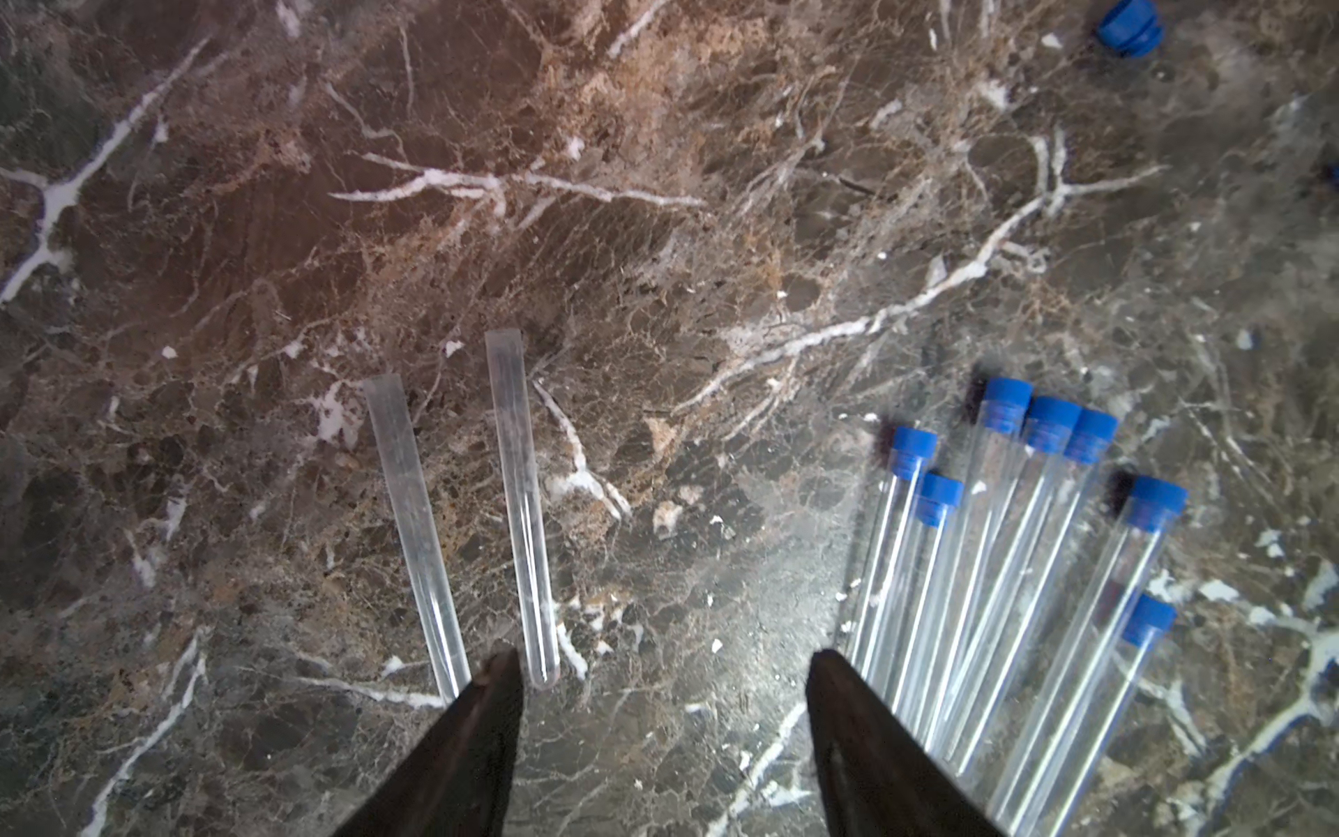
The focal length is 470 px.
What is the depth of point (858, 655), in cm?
21.1
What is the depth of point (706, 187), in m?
0.21
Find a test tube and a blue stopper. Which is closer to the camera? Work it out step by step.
Test tube: pixel (504, 344), depth ≈ 21.5 cm
Blue stopper: pixel (1127, 30), depth ≈ 19.2 cm
Depths: 19.2 < 21.5
Closer: blue stopper
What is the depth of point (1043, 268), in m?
0.21
